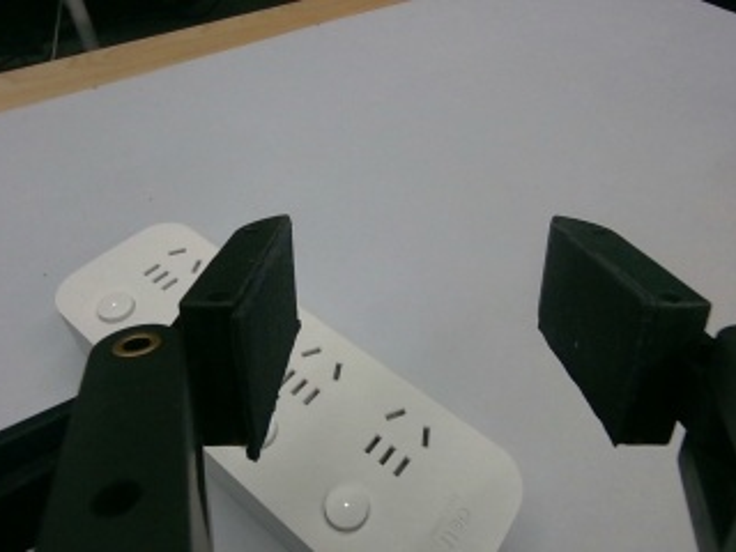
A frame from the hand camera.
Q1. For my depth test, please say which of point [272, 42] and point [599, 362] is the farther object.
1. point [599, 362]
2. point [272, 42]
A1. 2

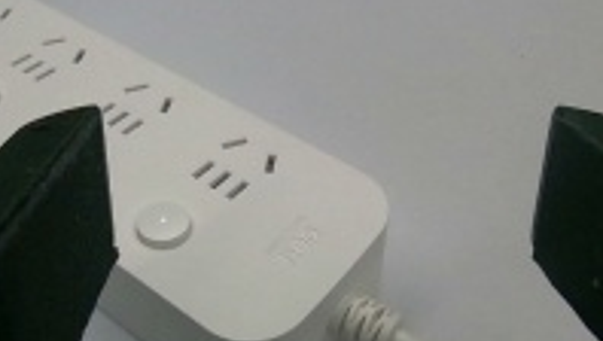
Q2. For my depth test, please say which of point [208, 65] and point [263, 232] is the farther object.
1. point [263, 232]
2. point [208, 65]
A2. 2

